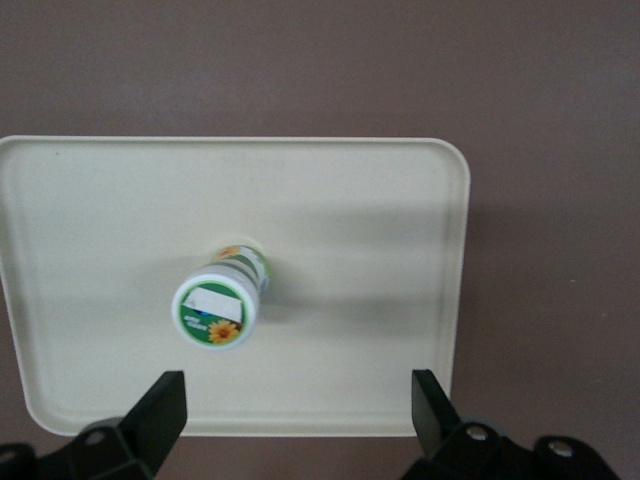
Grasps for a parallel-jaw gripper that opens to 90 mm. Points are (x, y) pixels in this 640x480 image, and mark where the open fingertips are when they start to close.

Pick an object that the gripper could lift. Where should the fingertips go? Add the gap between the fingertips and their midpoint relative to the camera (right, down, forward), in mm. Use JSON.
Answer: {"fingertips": [[178, 268], [270, 323]], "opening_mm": 76, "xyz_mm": [-71, 40, 275]}

